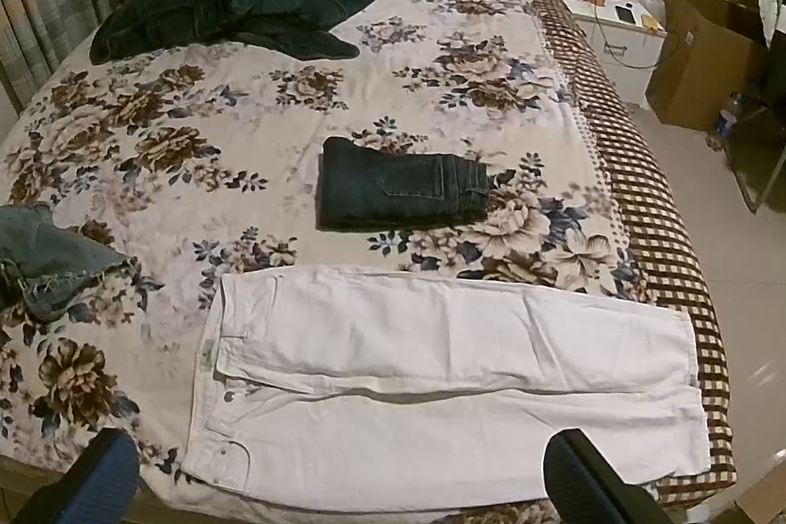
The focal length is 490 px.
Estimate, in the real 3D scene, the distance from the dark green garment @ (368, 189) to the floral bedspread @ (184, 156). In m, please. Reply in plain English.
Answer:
Taking depth into account, the dark green garment @ (368, 189) and the floral bedspread @ (184, 156) are 0.423 meters apart.
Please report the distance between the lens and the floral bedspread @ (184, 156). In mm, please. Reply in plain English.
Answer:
The distance from the camera to the floral bedspread @ (184, 156) is 1001 millimeters.
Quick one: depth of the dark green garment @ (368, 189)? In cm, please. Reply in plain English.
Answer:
Seen from the camera, the dark green garment @ (368, 189) lies at a depth of 86.9 centimeters.
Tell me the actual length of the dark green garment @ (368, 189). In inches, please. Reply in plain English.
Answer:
The longest visible dimension of the dark green garment @ (368, 189) is 12.1 inches.
